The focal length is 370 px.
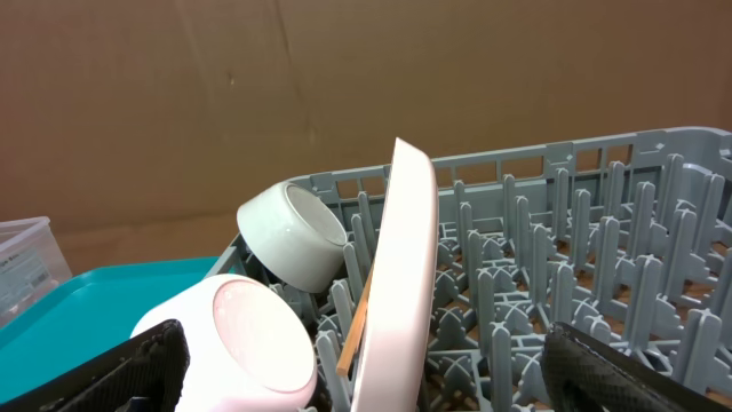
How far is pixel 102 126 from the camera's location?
0.64 meters

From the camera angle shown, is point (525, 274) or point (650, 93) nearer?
point (525, 274)

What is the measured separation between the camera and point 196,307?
213mm

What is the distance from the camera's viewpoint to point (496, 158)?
43.5 centimetres

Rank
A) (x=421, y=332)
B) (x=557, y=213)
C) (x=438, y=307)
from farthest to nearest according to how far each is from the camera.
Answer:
(x=557, y=213)
(x=438, y=307)
(x=421, y=332)

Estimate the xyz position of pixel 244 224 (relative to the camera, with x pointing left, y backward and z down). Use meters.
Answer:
(0.107, -0.334, 0.018)

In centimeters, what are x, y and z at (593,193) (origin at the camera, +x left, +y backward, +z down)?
(-27.4, -43.9, -1.3)

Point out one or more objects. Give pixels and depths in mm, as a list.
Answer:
- plate (400, 286): 130 mm

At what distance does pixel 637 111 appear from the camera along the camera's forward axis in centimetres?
53.6

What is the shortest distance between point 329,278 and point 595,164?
1.115ft

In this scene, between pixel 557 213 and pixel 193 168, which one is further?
pixel 193 168

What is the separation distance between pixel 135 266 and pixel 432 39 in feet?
1.75

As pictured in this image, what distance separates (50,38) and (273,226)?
1.862 ft

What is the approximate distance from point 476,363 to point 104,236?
721mm

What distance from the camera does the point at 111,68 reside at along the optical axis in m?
0.59

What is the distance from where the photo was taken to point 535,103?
1.792 feet

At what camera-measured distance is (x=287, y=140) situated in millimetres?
613

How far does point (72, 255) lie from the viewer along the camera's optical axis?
2.147ft
